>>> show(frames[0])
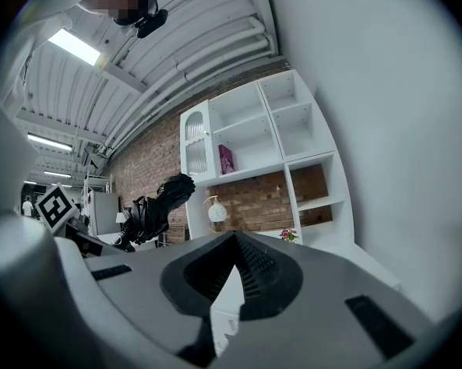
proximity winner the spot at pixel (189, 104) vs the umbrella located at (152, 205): umbrella located at (152, 205)
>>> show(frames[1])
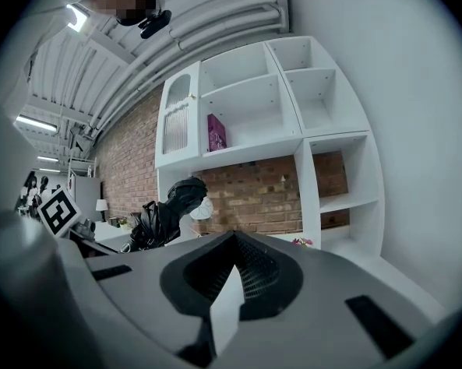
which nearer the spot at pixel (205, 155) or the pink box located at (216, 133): spot at pixel (205, 155)
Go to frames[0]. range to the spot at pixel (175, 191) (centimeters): 28.9
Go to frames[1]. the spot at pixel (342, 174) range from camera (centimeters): 54.0
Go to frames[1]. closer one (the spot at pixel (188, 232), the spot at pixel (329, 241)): spot at pixel (329, 241)
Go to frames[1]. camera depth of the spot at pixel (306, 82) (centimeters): 39.0
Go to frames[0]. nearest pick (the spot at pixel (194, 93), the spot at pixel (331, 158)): spot at pixel (331, 158)
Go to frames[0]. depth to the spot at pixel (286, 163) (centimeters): 58.5
